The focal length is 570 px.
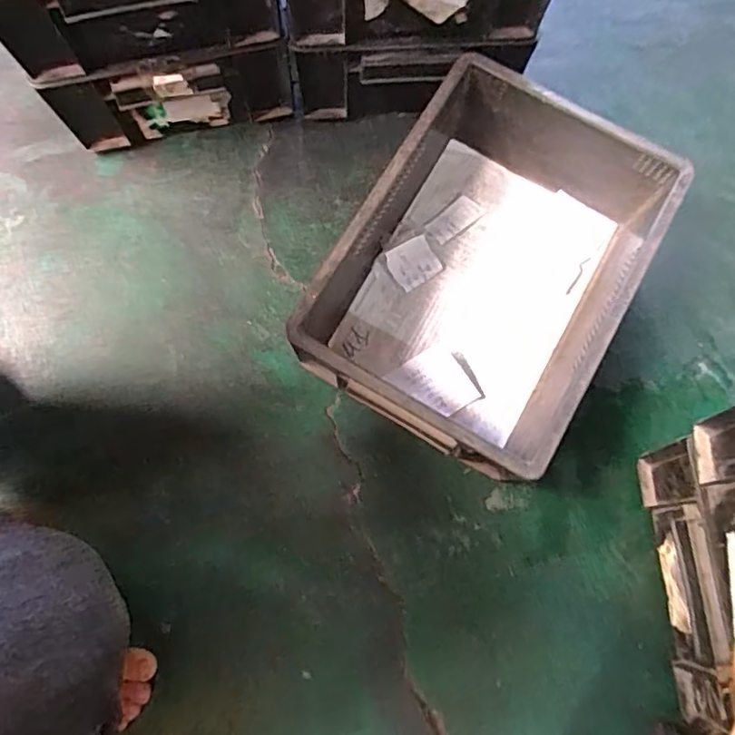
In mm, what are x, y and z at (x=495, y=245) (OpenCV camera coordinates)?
(141, -134, 631)

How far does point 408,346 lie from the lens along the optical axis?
23.58 inches

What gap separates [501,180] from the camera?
64.5 cm

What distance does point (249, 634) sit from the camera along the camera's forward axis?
0.54 metres

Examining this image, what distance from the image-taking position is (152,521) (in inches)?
21.68

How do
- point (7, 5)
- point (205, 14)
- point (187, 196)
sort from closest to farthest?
point (7, 5) < point (205, 14) < point (187, 196)

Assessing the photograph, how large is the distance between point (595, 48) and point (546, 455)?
0.54 m

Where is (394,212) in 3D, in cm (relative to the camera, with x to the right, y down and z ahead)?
(2.8, -16.5, 61.0)

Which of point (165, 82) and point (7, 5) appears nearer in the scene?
point (7, 5)

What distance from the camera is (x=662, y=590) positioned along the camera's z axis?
553 mm

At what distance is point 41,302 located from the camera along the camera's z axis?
0.61 metres

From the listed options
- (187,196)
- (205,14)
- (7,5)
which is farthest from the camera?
(187,196)

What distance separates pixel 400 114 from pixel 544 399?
0.37 metres

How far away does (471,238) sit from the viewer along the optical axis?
0.63 m

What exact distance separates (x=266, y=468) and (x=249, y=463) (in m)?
0.02

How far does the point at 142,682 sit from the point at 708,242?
718mm

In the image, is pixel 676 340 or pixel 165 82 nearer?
pixel 165 82

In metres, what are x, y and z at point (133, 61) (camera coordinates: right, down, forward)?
(-0.215, -0.282, 0.528)

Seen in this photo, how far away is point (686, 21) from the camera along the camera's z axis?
71.3cm

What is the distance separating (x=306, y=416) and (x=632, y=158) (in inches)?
16.04

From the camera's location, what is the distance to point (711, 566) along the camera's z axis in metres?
0.45

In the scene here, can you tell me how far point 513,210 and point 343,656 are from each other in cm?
49.5

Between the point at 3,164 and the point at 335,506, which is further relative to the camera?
the point at 3,164
